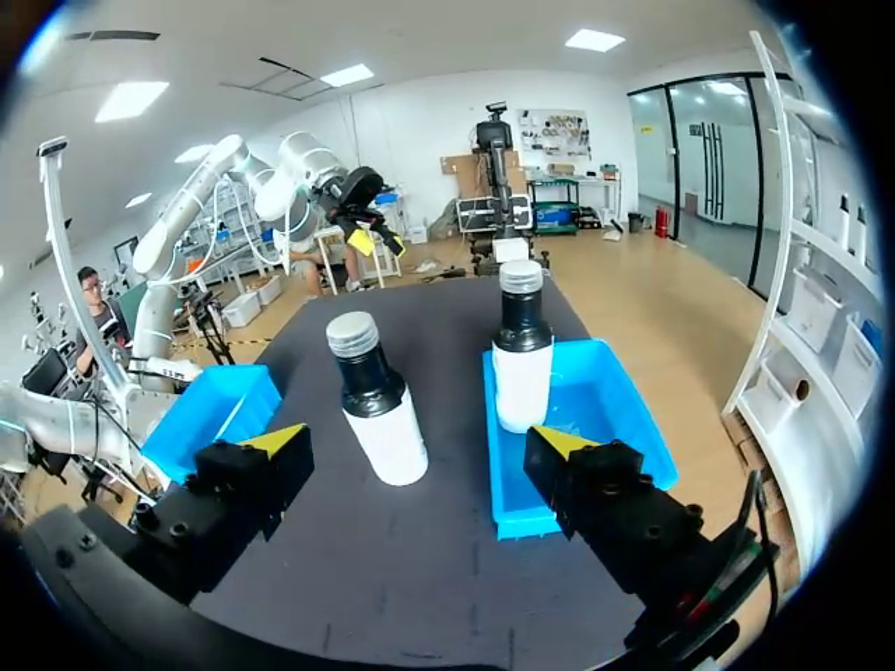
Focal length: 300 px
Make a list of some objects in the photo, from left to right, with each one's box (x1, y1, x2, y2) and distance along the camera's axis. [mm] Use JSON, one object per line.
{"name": "blue plastic bin", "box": [141, 365, 281, 484], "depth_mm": 435}
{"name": "white plastic bin", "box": [222, 292, 262, 327], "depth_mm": 2741}
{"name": "white plastic bin", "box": [257, 275, 282, 306], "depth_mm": 3186}
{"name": "black and white bottle", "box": [326, 312, 428, 486], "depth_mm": 238}
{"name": "blue plastic bin", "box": [482, 340, 678, 540], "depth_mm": 351}
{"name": "black and white bottle", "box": [492, 260, 554, 433], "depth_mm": 271}
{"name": "white pegboard", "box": [517, 109, 592, 159], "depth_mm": 3351}
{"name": "blue plastic bin", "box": [536, 208, 572, 224], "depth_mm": 3573}
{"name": "black trash can", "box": [628, 212, 643, 233], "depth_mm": 3193}
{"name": "red fire extinguisher", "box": [654, 207, 670, 239], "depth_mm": 2888}

